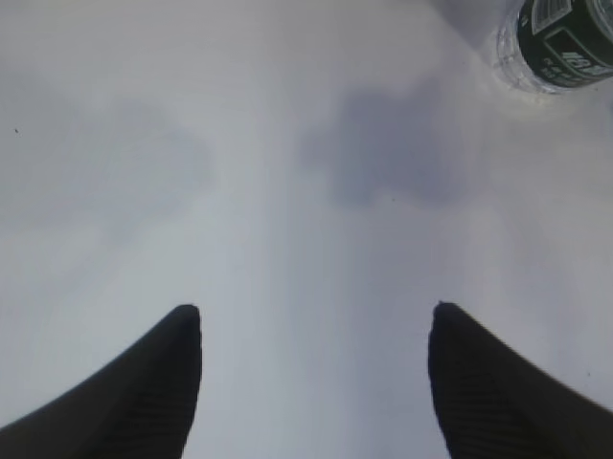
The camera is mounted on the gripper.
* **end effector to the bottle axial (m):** 0.14
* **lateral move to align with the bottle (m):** 0.11 to the right
